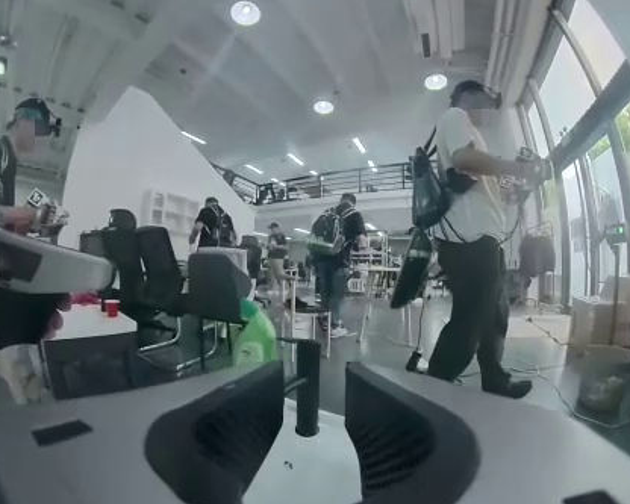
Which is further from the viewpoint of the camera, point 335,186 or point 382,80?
point 335,186

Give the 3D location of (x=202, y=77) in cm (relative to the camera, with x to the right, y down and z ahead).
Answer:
(-296.3, -452.6, 477.7)

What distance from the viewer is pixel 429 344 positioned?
6.643 ft

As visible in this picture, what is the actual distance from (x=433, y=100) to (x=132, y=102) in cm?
653.4

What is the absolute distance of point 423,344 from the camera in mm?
2044

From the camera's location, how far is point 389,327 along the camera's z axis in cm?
263.0

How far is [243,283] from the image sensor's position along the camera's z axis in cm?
129.1

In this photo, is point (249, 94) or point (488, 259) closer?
point (488, 259)

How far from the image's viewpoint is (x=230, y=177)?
291.63 inches

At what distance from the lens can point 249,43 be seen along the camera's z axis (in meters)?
3.92

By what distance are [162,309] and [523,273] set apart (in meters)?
5.12

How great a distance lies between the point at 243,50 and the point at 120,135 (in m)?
3.44

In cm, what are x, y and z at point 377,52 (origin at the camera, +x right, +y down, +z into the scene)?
(133.7, -432.8, 391.1)

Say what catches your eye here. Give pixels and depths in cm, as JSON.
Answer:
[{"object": "black faucet", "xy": [305, 386], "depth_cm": 35.3}]

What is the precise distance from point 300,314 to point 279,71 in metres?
5.77

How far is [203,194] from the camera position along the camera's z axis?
4212mm

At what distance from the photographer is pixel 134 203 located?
9.751 feet

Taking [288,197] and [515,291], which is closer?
[515,291]
